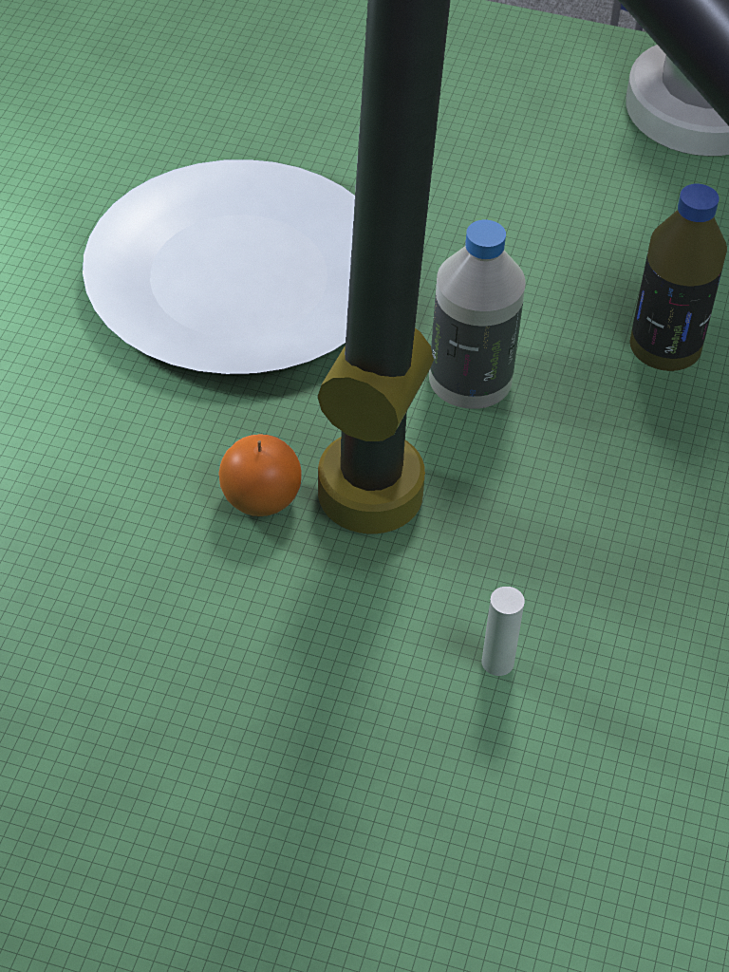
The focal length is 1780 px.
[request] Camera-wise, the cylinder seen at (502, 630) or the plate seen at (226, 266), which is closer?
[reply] cylinder
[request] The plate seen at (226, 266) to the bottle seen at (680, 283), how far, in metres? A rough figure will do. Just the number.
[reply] 0.4
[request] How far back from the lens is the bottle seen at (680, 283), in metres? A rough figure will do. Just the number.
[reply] 1.4
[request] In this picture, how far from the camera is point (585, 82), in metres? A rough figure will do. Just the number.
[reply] 1.7
